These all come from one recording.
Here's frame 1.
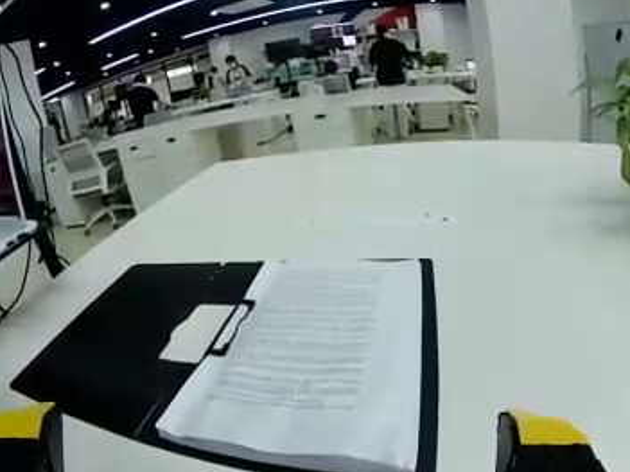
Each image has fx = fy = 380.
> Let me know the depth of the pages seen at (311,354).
0.342 meters
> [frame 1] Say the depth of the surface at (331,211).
0.700 meters
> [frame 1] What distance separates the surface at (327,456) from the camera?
0.234 meters
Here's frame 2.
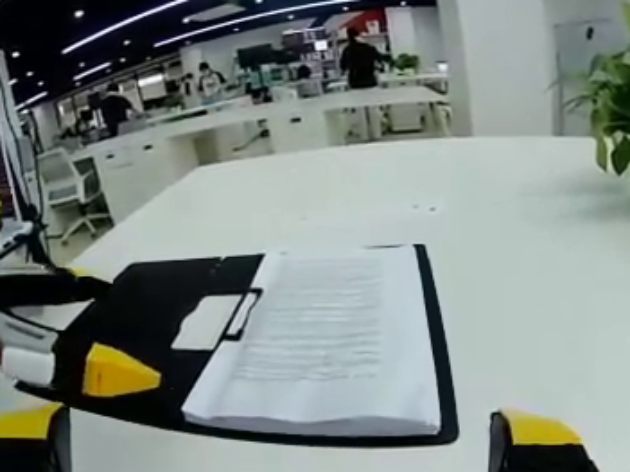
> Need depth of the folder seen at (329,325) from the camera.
0.372 meters
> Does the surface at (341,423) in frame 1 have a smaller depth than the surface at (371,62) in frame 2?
Yep
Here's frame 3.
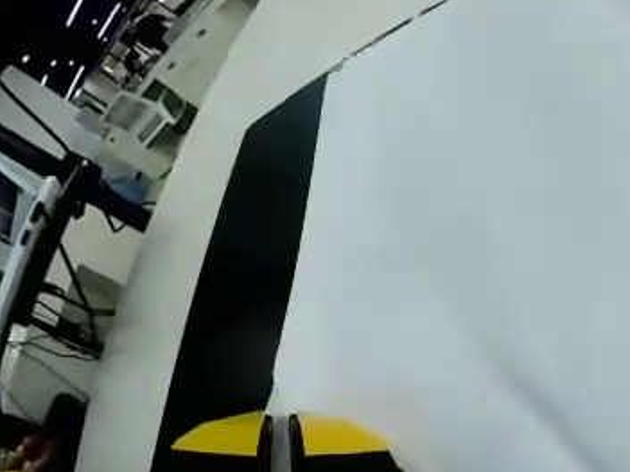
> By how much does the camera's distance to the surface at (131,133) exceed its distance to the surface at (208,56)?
0.685 meters
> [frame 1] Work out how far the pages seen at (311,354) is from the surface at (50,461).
0.292 meters
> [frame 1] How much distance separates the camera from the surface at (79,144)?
2.834 meters
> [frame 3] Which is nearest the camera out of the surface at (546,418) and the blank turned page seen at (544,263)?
The surface at (546,418)
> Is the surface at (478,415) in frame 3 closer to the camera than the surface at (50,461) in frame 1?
Nope
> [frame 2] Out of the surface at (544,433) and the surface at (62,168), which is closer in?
The surface at (544,433)
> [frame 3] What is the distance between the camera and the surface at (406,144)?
0.169 meters
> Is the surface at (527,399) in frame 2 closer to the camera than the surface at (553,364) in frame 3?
Nope
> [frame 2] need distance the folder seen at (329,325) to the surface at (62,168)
3.345 meters
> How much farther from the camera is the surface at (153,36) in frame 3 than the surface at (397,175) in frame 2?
3.010 meters
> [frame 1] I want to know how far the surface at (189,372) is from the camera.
0.352 meters
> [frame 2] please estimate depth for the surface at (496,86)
2.439 meters
